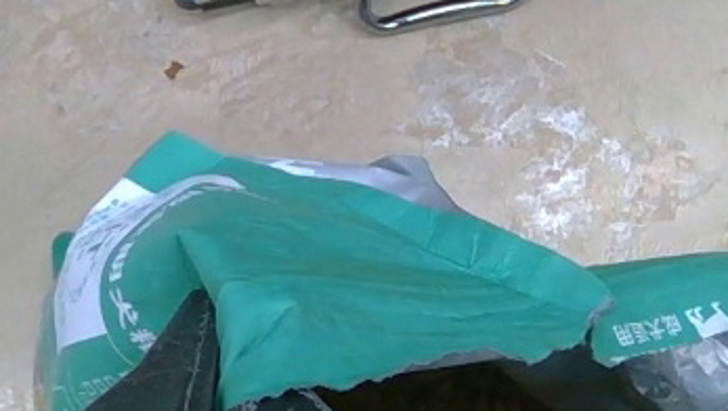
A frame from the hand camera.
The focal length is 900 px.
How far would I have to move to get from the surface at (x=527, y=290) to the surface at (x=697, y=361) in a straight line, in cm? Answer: approx. 4.0 cm
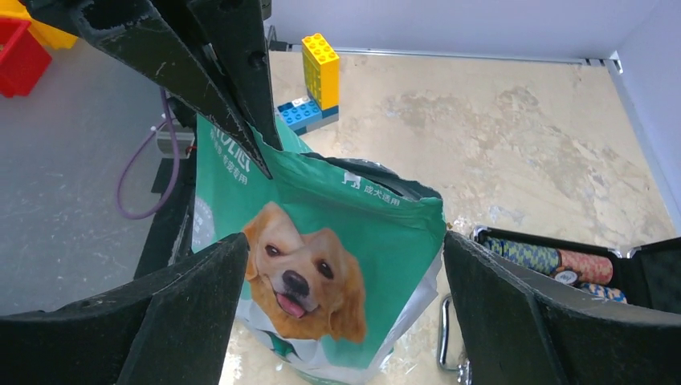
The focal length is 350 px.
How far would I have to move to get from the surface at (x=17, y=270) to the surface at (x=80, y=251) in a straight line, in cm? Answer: approx. 8.4 cm
